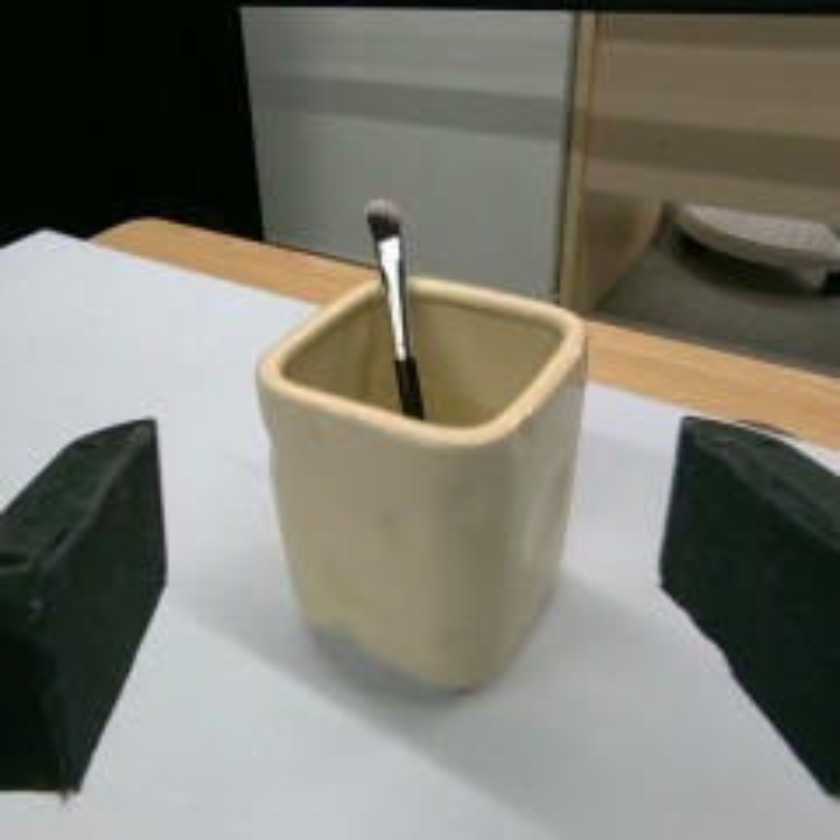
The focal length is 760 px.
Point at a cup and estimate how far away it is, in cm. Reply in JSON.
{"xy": [421, 502], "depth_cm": 19.6}
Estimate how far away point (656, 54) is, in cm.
123.3
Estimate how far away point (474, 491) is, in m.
0.192
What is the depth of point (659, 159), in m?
1.317
